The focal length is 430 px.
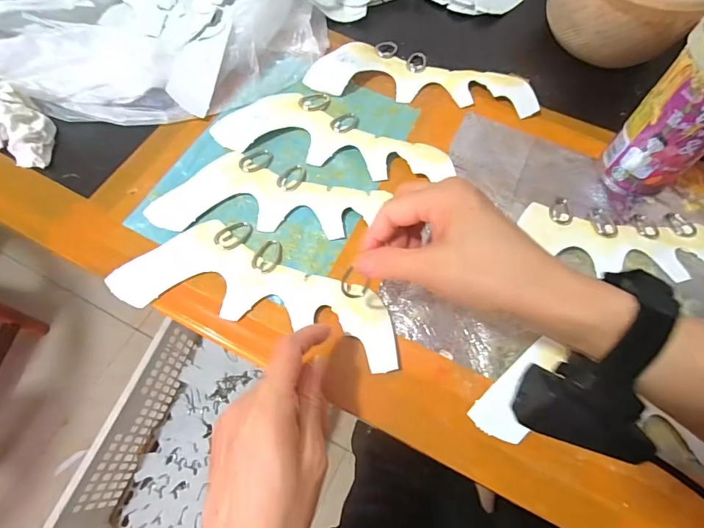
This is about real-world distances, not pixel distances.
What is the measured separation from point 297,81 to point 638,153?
0.323 meters

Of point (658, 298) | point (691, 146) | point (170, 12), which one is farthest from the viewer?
point (170, 12)

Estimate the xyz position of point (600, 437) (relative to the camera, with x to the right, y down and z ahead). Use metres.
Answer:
(0.132, 0.093, 0.228)

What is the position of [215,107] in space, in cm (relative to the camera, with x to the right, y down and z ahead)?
(-13.2, -15.1, 41.5)

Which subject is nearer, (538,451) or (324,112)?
(538,451)

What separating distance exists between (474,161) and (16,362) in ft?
3.756

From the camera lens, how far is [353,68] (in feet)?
1.415

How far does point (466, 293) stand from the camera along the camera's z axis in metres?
0.241

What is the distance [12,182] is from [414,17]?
1.464 ft

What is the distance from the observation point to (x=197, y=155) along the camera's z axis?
398 millimetres

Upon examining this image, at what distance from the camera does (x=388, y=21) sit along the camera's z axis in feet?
1.628

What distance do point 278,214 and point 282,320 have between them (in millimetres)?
95

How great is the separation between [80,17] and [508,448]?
0.561 metres

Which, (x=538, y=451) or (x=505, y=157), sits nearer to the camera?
(x=538, y=451)

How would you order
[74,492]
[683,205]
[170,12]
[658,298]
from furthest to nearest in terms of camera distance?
1. [74,492]
2. [170,12]
3. [683,205]
4. [658,298]

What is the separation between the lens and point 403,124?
0.420 m

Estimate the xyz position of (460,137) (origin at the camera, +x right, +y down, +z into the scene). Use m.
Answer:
(0.105, -0.123, 0.416)

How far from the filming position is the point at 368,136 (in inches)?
16.12

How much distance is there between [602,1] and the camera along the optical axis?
1.301 feet

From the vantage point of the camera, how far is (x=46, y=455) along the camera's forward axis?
968 mm

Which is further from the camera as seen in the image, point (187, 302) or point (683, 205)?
point (683, 205)

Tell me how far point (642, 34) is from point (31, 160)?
56.6cm

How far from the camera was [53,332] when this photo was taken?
1.088 metres
